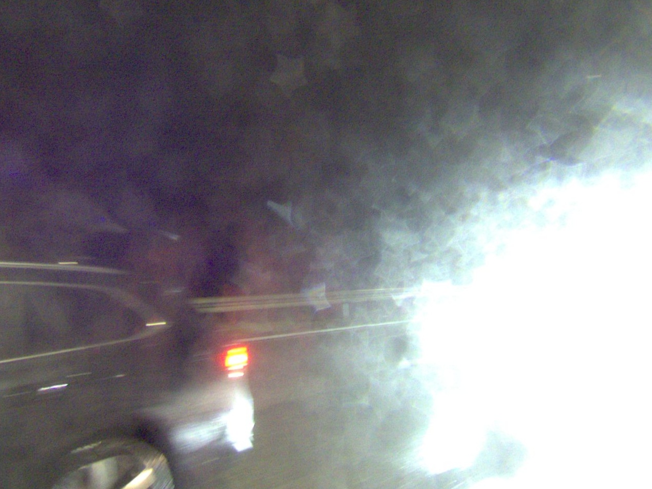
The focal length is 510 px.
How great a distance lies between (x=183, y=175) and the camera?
2077 centimetres

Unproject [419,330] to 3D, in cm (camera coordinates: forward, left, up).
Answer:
(1142, -197, -179)

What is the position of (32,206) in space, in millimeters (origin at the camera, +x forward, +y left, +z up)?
(12309, 7497, 938)

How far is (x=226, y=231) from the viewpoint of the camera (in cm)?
2094

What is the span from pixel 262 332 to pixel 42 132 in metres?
8.36

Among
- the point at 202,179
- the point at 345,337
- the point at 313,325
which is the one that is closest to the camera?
the point at 345,337

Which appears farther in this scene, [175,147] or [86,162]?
[175,147]

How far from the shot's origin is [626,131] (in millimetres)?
63582

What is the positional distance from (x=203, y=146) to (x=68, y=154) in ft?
28.0

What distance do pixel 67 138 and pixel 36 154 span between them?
0.82 meters

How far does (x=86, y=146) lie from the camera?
14.6m

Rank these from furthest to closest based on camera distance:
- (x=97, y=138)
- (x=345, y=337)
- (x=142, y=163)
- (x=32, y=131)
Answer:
(x=142, y=163), (x=97, y=138), (x=32, y=131), (x=345, y=337)

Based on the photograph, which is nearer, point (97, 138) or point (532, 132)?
point (97, 138)

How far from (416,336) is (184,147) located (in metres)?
13.3

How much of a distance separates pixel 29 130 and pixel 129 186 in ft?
16.1

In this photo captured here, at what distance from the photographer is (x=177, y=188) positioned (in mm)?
20791

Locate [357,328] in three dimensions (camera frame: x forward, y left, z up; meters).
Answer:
(12.00, -0.69, -1.87)

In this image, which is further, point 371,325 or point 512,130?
point 512,130

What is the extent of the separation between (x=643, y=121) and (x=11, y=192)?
55808 mm

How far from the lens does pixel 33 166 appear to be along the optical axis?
13262 mm

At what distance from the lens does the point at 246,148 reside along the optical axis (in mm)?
21036

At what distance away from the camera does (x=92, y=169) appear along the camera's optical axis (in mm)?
12264

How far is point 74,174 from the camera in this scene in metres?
12.4
